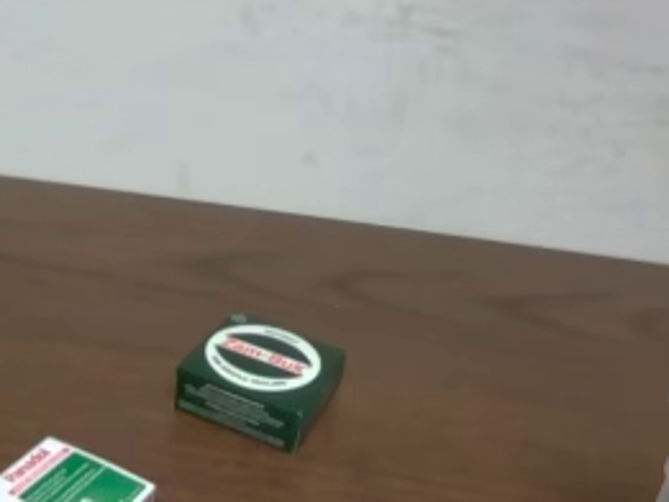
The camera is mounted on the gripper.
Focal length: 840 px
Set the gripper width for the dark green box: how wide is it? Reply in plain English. The physical width of the dark green box comes out to 6.8 cm.
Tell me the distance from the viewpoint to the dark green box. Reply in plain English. The distance between the camera and the dark green box comes out to 38.9 cm.
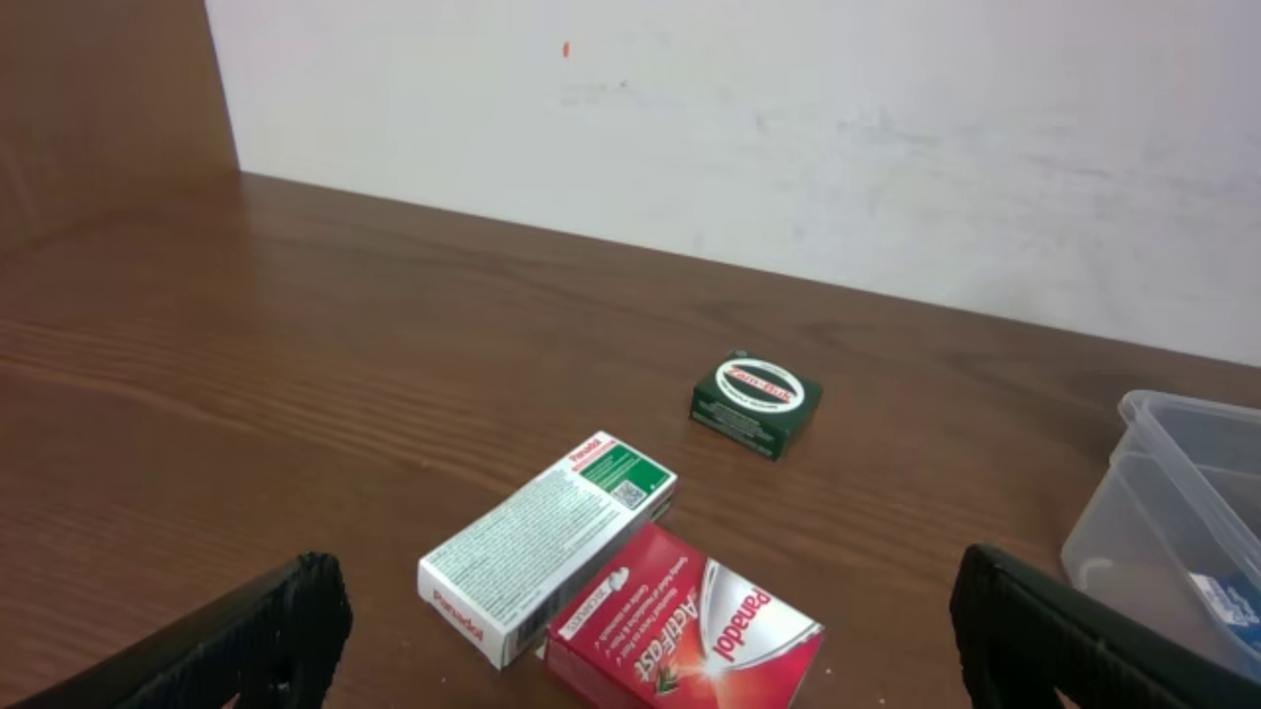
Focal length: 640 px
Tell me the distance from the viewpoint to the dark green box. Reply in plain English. The distance between the camera and the dark green box comes out to 38.3 cm.
